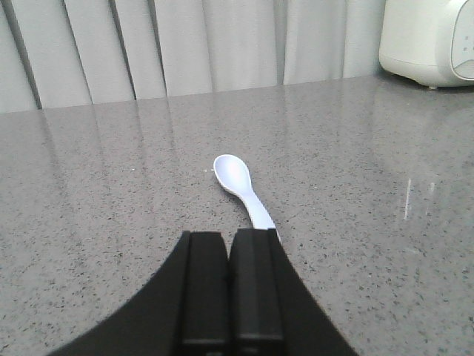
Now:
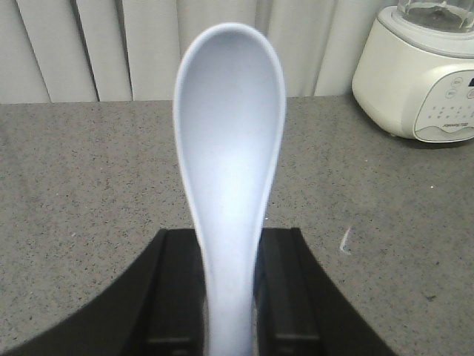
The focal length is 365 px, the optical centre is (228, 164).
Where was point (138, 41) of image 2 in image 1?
[169, 34]
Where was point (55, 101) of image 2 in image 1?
[96, 102]
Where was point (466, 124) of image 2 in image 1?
out of view
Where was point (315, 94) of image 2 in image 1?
[344, 76]
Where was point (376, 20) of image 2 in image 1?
out of view
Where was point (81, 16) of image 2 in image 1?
[118, 14]
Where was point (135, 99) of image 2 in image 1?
[168, 94]
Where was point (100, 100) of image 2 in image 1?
[136, 98]
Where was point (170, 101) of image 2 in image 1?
[202, 95]
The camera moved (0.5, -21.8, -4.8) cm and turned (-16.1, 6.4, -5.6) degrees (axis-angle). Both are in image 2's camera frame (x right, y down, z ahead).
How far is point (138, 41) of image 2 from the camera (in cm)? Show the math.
Same point in image 1: (169, 34)
Lens distortion: small
Corrected for the turn = (169, 34) rotated by (16.1, -6.4, 5.6) degrees = (134, -113)
Disparity in y = -113 − 41 = -154 px
Pixels from centre = -113 − 164 = -277 px
Depth = (focal length × move down − pixels from centre × move ahead) ÷ disparity = (365 × (-21.8) − (-277) × (-4.8)) ÷ (-154) = (-7957 − 1329.6) ÷ (-154) = -9286.6 ÷ (-154) = 60.3 cm
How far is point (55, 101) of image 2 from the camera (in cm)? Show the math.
Same point in image 1: (96, 102)
Lens distortion: small
Corrected for the turn = (96, 102) rotated by (16.1, -6.4, 5.6) degrees = (44, -36)
Disparity in y = -36 − 101 = -137 px
Pixels from centre = -36 − 164 = -200 px
Depth = (focal length × move down − pixels from centre × move ahead) ÷ disparity = (365 × (-21.8) − (-200) × (-4.8)) ÷ (-137) = (-7957 − 960) ÷ (-137) = -8917 ÷ (-137) = 65.1 cm
